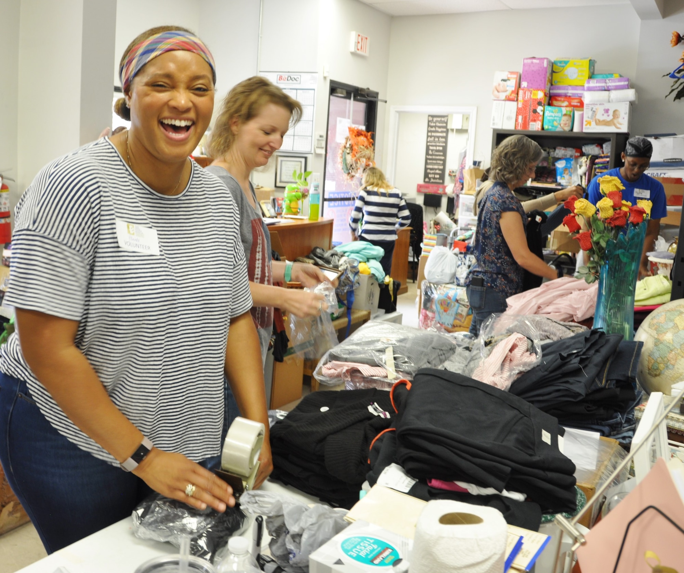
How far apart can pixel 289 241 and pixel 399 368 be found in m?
2.56

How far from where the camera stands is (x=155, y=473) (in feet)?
3.56

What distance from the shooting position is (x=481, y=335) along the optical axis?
2.10 meters

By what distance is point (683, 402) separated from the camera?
1.49 m

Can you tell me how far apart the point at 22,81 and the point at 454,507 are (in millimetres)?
3296

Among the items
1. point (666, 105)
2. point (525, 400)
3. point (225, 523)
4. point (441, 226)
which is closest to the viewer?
point (225, 523)

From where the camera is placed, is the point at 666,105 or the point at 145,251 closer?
the point at 145,251

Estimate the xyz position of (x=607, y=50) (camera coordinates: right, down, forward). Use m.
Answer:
(2.99, -2.66, 7.05)

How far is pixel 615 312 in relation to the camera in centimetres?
216

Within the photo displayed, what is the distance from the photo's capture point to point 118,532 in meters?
1.12

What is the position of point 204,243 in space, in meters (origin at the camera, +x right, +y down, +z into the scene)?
(-0.26, -0.08, 1.20)

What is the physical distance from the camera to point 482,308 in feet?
10.1

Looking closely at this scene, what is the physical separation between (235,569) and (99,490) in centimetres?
49

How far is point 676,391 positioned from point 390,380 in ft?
2.51

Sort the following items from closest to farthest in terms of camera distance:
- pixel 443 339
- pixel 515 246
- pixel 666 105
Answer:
pixel 443 339, pixel 515 246, pixel 666 105

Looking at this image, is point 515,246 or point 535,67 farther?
point 535,67

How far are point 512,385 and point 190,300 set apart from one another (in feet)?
3.24

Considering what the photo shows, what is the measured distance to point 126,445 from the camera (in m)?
1.08

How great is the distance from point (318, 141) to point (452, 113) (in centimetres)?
215

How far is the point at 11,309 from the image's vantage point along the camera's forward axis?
2512 mm

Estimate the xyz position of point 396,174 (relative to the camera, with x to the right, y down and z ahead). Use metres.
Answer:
(0.79, -1.61, 8.95)

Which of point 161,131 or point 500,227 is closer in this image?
point 161,131

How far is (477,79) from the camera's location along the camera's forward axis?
7840 millimetres
